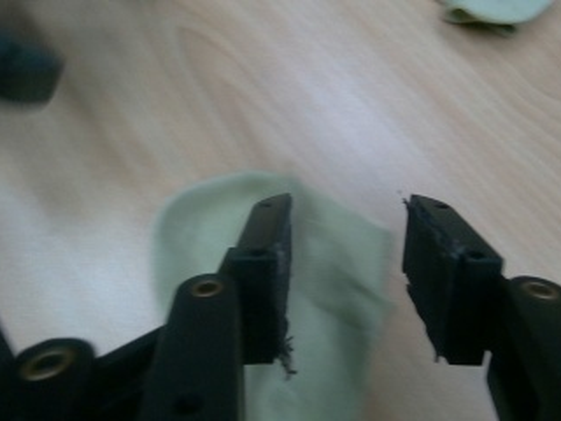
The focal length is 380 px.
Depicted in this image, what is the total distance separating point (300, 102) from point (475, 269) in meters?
0.129

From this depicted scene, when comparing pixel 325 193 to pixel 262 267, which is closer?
pixel 262 267

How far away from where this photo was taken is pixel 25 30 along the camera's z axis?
190 mm

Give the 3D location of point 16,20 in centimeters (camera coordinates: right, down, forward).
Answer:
(-12.5, -9.1, 19.2)

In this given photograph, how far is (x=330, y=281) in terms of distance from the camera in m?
0.151

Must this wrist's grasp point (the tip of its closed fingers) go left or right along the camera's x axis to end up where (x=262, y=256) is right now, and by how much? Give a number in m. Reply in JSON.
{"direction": "left", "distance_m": 0.022}

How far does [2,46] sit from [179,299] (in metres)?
0.091

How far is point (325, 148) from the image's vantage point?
6.77 inches

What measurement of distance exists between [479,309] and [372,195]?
0.097 metres

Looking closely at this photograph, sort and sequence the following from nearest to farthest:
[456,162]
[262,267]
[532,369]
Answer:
[532,369]
[262,267]
[456,162]

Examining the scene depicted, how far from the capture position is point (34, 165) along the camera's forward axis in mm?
169

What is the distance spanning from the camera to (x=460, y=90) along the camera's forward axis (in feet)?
0.596

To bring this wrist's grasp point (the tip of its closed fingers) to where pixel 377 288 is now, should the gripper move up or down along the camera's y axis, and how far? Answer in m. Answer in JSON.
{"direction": "down", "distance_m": 0.025}

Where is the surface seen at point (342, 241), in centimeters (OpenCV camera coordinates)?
(2.6, 1.3, 15.8)

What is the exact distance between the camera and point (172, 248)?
0.157 m

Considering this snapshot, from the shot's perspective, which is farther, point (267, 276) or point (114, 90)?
point (114, 90)

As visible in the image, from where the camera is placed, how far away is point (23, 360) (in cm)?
6.0

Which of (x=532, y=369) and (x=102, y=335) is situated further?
(x=102, y=335)

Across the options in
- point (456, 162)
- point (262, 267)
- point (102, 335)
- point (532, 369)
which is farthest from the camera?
point (456, 162)

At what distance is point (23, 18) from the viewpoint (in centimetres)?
19.2

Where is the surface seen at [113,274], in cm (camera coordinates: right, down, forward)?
(-6.5, 2.5, 15.5)

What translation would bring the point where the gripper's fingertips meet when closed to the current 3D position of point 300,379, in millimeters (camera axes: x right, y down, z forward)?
(-10, 56, 28)

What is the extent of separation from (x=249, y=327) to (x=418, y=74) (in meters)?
0.159

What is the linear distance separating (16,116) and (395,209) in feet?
0.561

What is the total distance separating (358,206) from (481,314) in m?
0.094

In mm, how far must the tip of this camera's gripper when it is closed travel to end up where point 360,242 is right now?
50

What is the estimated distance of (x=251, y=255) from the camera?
0.251ft
